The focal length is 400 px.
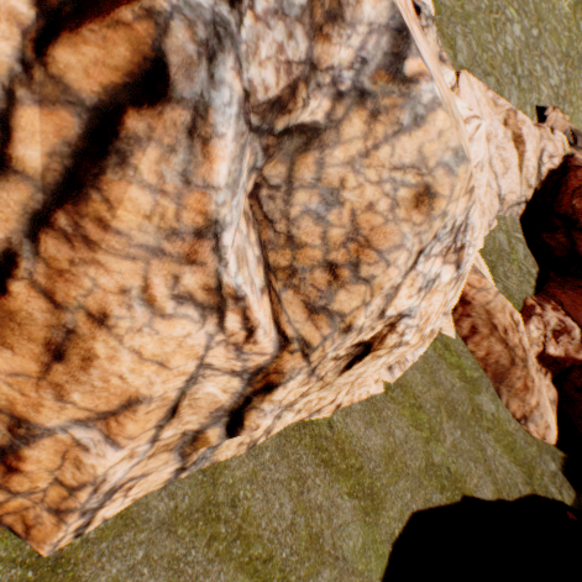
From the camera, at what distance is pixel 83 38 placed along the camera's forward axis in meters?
3.54

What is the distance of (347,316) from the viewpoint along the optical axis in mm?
6203

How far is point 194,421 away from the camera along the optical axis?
6722mm

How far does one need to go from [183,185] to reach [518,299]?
723 inches

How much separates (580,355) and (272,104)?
18.0m

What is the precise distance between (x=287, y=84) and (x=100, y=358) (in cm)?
420

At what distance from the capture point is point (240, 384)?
6.28m

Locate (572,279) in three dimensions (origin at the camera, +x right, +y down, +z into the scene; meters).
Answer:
(14.35, -0.66, 20.58)

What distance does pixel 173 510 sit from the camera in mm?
7852

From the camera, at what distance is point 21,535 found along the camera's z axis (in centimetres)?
659

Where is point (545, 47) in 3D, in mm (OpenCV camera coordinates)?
(17347, -16676, 26247)

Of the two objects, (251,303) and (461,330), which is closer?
(251,303)

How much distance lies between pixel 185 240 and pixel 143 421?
2.96 metres

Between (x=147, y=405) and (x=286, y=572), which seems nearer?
(x=147, y=405)

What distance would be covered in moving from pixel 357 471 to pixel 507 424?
689 cm

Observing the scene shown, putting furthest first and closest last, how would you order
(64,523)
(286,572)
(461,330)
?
(461,330) → (286,572) → (64,523)

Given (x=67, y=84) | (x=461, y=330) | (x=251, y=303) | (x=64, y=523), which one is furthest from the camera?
(x=461, y=330)

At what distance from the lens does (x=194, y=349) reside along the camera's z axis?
5.37 m

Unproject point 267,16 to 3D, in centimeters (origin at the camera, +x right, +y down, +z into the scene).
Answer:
(-27, -310, 423)

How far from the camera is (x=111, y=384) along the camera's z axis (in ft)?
17.6

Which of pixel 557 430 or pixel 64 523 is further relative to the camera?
pixel 557 430

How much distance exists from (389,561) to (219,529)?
4398 millimetres

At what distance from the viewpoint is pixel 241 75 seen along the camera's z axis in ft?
13.6
